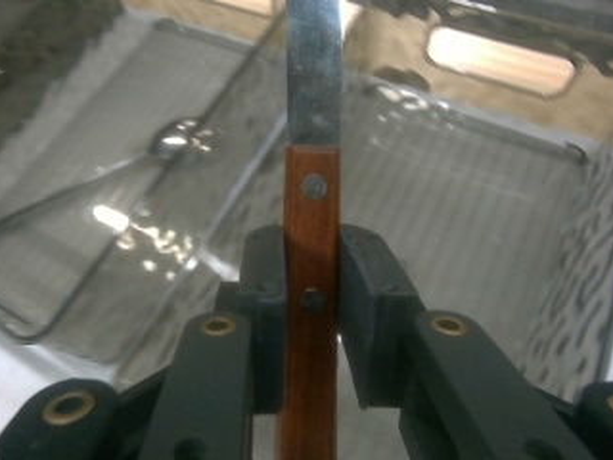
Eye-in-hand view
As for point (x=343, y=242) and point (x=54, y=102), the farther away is point (x=54, y=102).
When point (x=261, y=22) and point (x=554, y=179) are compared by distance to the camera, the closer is point (x=554, y=179).
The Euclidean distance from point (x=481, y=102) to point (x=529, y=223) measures 3.5 inches.
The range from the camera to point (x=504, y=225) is 10.3 inches.
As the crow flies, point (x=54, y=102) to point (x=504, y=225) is 13.4 inches.
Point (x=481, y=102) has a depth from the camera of 11.5 inches.
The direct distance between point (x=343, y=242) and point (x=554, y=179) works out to 9.5 inches.
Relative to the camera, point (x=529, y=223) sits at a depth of 10.3 inches.
